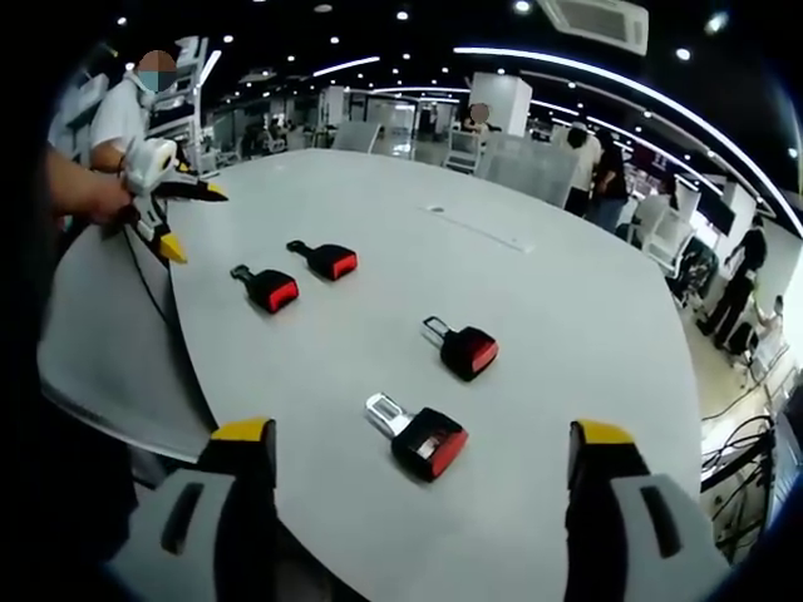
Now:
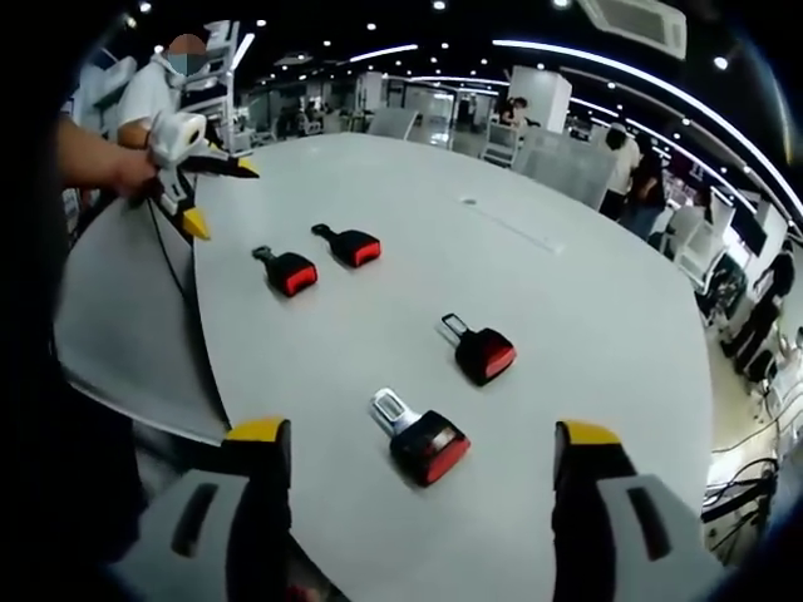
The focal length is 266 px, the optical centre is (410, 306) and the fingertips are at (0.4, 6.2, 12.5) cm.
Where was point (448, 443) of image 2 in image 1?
[447, 436]
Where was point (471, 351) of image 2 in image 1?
[455, 350]
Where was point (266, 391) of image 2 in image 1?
[258, 405]
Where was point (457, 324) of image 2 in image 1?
[439, 325]
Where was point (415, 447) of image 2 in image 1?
[416, 445]
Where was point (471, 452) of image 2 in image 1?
[469, 443]
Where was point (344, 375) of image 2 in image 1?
[335, 384]
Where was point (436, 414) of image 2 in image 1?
[431, 410]
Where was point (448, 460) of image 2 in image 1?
[449, 453]
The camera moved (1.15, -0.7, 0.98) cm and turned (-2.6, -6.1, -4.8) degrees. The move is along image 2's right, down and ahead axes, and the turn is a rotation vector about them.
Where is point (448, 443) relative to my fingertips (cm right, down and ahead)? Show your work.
In image 1: (447, 436)
Lens distortion: too large to triangulate
Estimated depth ≈ 17.5 cm
Right of the camera ≈ 2.8 cm
Down from the camera ≈ 10.0 cm
Offset = (right, down, depth) − fingertips = (2.8, 10.0, 17.5) − (0.4, 6.2, 12.5) = (2.4, 3.8, 5.0) cm
Would closing now pinch that exact spot? no
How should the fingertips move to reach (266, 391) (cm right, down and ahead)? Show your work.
In image 1: (258, 405)
Lens distortion: too large to triangulate
Estimated depth ≈ 21.9 cm
Right of the camera ≈ -13.8 cm
Down from the camera ≈ 8.2 cm
Offset = (right, down, depth) − fingertips = (-13.8, 8.2, 21.9) − (0.4, 6.2, 12.5) = (-14.2, 2.0, 9.4) cm
Would closing now pinch that exact spot? no
